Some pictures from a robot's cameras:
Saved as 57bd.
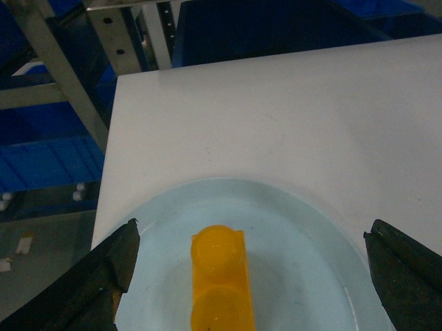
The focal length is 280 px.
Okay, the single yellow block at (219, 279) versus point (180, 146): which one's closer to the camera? The single yellow block at (219, 279).
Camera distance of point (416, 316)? 8 centimetres.
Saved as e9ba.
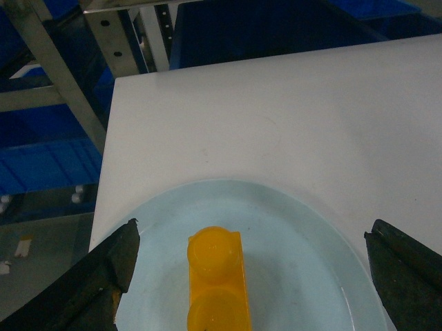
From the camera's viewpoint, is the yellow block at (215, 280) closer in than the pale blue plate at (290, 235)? Yes.
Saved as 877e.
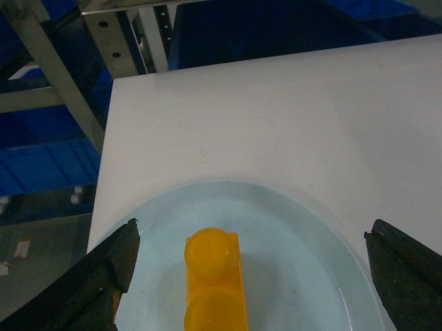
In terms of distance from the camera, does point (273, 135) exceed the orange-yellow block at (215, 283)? Yes.
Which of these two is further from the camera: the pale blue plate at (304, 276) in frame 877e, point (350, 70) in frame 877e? Point (350, 70) in frame 877e.
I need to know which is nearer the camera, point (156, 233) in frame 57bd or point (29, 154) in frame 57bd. Point (156, 233) in frame 57bd.
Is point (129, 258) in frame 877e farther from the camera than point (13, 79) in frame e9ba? No.
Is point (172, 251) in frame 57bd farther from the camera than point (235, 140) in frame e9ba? No.
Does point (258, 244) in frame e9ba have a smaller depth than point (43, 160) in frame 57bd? Yes.
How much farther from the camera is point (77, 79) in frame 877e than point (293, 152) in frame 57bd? 21 centimetres.
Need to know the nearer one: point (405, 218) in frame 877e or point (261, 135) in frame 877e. Point (405, 218) in frame 877e.
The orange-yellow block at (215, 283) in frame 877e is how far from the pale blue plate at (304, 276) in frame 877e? 7 centimetres.
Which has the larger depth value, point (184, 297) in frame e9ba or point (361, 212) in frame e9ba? Point (361, 212) in frame e9ba.
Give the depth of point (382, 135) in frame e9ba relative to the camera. 26 centimetres.
